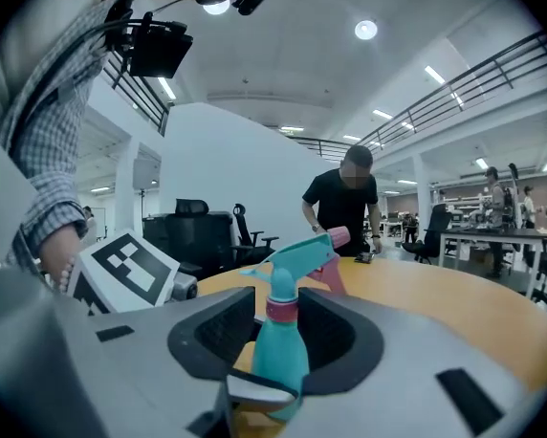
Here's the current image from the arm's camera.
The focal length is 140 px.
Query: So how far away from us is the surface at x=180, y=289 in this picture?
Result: About 3.7 in
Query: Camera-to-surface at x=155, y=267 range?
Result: About 3.6 in
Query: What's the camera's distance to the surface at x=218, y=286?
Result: About 17.0 in
